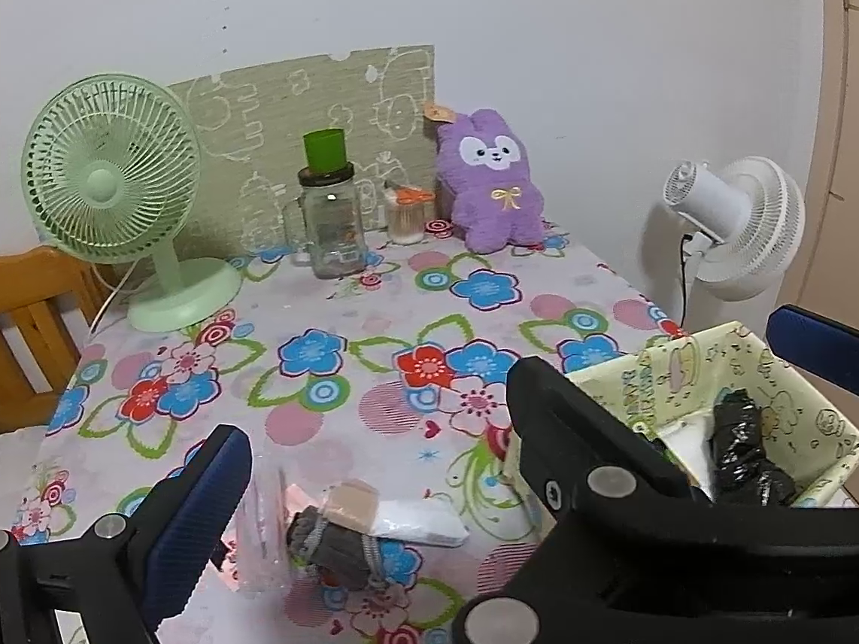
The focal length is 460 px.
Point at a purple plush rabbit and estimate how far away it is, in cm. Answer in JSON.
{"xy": [494, 186], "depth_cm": 61.3}
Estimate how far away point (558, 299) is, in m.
0.52
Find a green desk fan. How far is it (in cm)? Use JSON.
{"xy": [113, 175], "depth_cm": 37.1}
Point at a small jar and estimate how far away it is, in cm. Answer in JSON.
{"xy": [406, 217], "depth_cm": 64.9}
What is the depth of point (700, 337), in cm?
29.1
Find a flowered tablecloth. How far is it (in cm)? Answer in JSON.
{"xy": [346, 318], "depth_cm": 51.7}
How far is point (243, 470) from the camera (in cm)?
10.7
